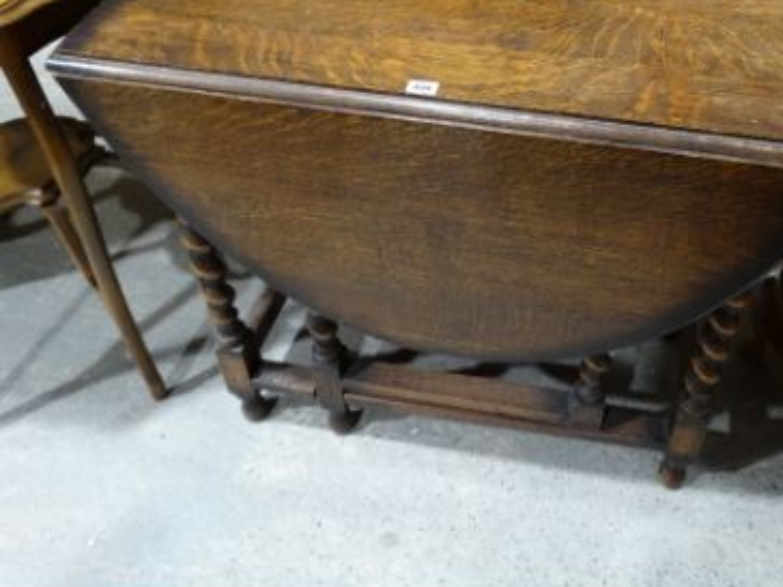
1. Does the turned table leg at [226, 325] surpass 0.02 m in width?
Yes.
